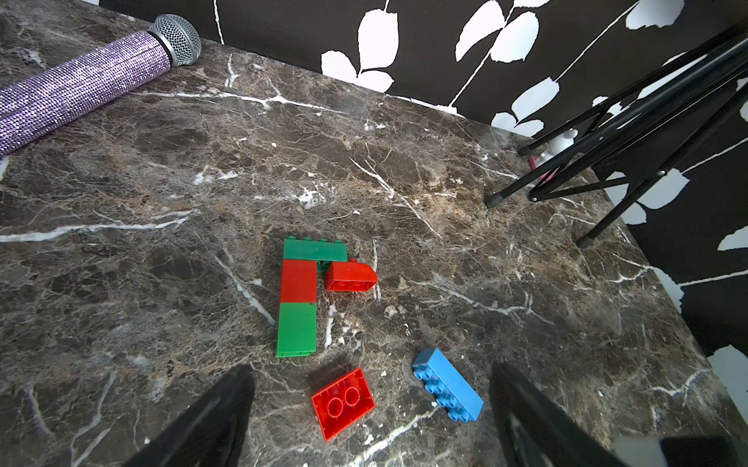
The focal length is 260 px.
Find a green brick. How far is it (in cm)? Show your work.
Location: (297, 320)
Edge pixels: (278, 330), (316, 330)
Size in pixels = 316 - 278 = 38 px
Physical size: about 3.1 cm
Distance from the camera = focal length * physical size / size in pixels = 260 * 3.1 / 38 = 21.2 cm
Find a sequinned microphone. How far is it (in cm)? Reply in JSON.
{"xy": [146, 51], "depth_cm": 29.1}
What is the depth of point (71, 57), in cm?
29.9
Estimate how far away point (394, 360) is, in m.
0.271
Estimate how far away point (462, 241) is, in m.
0.385
